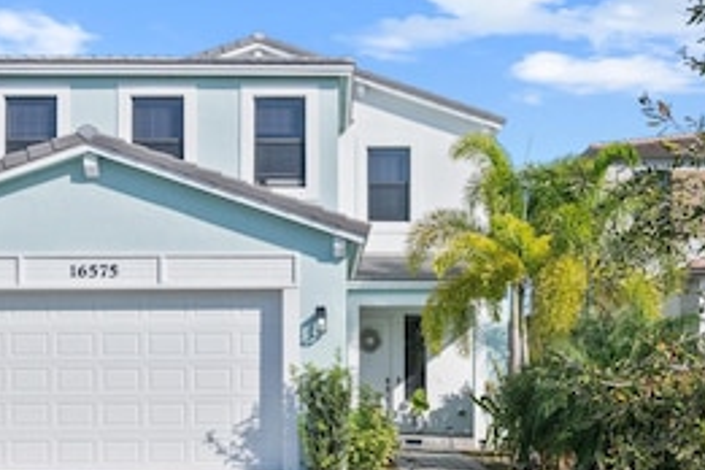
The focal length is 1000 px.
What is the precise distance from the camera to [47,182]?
13.7 metres

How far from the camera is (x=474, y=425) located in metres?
19.7

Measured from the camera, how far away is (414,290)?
1868 cm

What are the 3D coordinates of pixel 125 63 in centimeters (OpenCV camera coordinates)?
(-432, -320, 1947)

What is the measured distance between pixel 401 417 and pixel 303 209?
305 inches

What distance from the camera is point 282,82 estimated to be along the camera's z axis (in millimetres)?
19381

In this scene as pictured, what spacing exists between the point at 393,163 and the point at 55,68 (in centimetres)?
709

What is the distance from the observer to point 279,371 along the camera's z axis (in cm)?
1346

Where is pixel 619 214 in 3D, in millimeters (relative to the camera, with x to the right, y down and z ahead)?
(3437, -231, 13105)

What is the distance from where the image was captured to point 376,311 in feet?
67.2

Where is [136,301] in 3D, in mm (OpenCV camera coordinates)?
(-2962, 917, 13622)

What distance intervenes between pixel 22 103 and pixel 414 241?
830 centimetres

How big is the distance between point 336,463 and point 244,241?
3.27 m

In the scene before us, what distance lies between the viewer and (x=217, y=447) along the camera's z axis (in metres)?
13.3

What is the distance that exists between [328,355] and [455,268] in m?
4.69

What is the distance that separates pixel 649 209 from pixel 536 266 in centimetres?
1061

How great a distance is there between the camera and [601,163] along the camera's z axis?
532 inches

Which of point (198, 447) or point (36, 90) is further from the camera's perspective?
point (36, 90)

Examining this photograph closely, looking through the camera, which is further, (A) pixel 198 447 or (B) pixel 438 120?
(B) pixel 438 120

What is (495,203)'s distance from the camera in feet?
52.2
